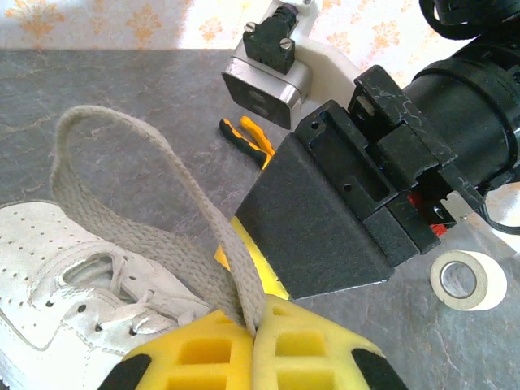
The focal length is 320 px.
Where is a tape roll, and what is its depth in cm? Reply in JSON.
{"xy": [468, 280], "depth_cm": 36.1}
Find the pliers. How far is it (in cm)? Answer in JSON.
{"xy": [262, 152], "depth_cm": 40.1}
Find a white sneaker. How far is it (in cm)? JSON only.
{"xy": [84, 300], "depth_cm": 14.7}
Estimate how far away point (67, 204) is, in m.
0.07
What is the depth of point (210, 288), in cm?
7.4
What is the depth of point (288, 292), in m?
0.11
